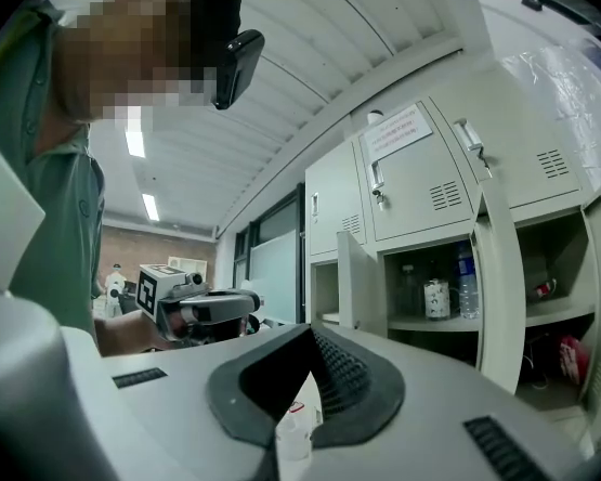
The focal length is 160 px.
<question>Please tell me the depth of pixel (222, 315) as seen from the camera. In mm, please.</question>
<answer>187 mm</answer>
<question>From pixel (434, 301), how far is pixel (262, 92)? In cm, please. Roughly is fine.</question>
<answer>188 cm</answer>
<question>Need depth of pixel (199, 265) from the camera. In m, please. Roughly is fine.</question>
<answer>4.03 m</answer>
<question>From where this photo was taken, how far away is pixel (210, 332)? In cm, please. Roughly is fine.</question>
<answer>21 cm</answer>
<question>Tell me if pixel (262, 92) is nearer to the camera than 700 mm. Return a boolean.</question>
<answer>False</answer>
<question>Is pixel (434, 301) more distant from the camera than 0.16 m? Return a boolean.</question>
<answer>True</answer>
